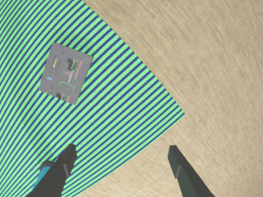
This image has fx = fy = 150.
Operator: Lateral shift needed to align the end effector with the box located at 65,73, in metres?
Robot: left 0.144 metres
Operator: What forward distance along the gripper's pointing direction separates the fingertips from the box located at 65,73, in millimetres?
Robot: ~255 millimetres
